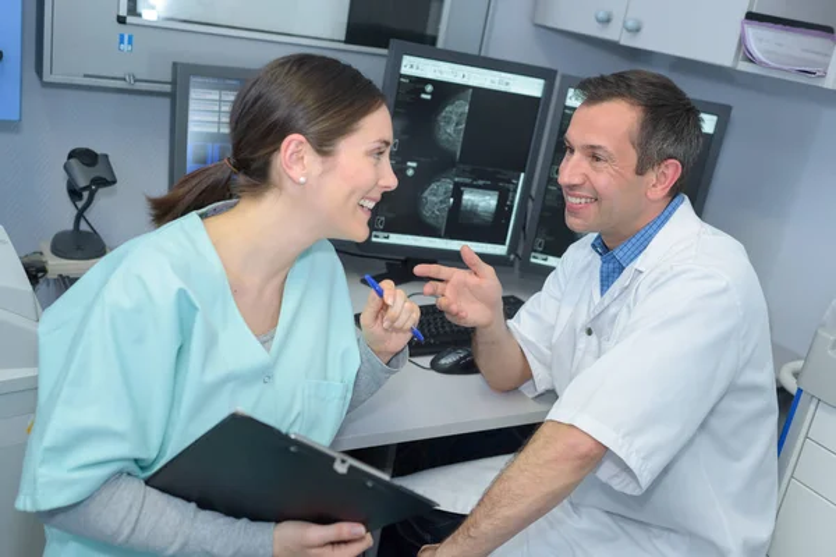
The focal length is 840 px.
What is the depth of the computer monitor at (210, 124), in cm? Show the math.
Opposite edges: (174, 62), (174, 185)
Physical size ≈ 25.0 cm
Size in the image = 185 − 62 = 123 px
Distance from the camera = focal length × physical size ÷ size in the image = 840 × 25.0 ÷ 123 = 170.7 cm
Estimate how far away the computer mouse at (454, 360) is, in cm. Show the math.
Opposite edges: (429, 363), (476, 363)
Physical size ≈ 9.1 cm
Size in the image = 476 − 429 = 47 px
Distance from the camera = focal length × physical size ÷ size in the image = 840 × 9.1 ÷ 47 = 162.6 cm
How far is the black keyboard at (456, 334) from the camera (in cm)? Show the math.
Opposite edges: (409, 354), (523, 300)
Physical size ≈ 26.1 cm
Size in the image = √((523 − 409)² + (354 − 300)²) = 126 px
Distance from the camera = focal length × physical size ÷ size in the image = 840 × 26.1 ÷ 126 = 174.0 cm
